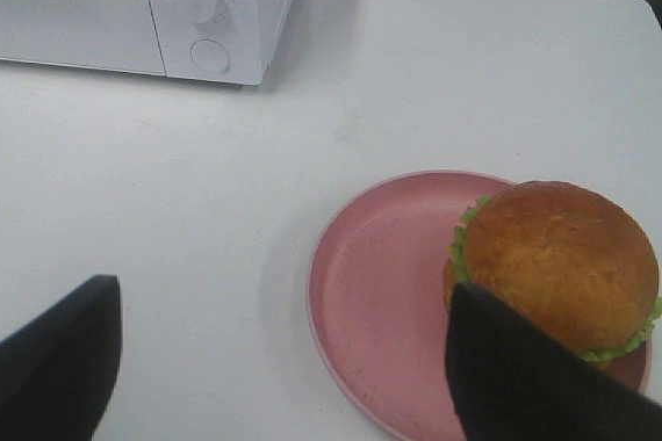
[INFO] sideways alignment to the round burger @ x=559, y=259: 141 millimetres right.
